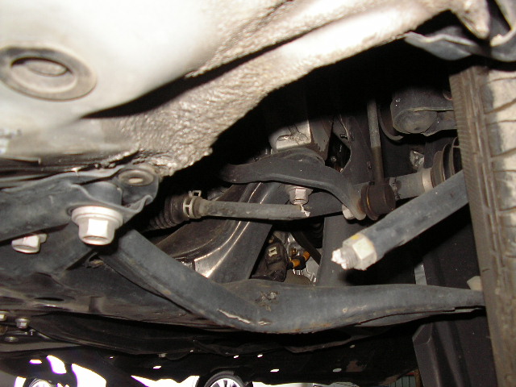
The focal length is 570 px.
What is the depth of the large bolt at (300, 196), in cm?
63.0
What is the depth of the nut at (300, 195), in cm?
63.0
